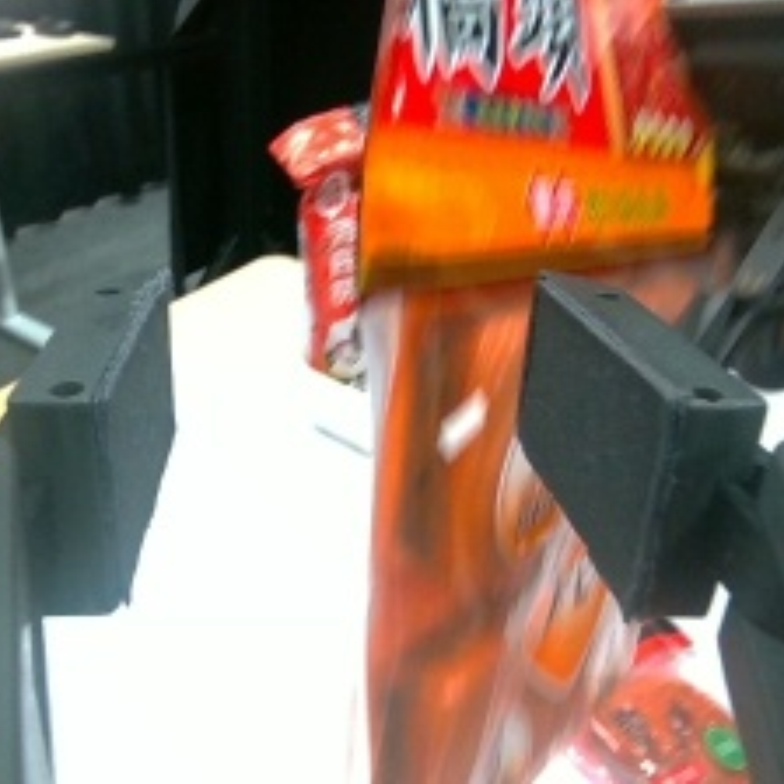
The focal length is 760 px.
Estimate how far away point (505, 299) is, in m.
0.15
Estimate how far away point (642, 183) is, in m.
0.18
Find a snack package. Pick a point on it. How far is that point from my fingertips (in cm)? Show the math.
Where the fingertips would meet: pixel (334, 331), depth ≈ 10.8 cm
Snack package: pixel (320, 145), depth ≈ 42.8 cm
Forward = object depth - fingertip depth = 42.8 - 10.8 = 32.0 cm
Right of the fingertips ≈ 0.6 cm
Down from the fingertips ≈ -11.9 cm
Distance = √(forward² + right² + down²) = √(32.0² + 0.6² + (-11.9)²) = 34.1 cm
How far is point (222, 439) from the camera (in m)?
0.52
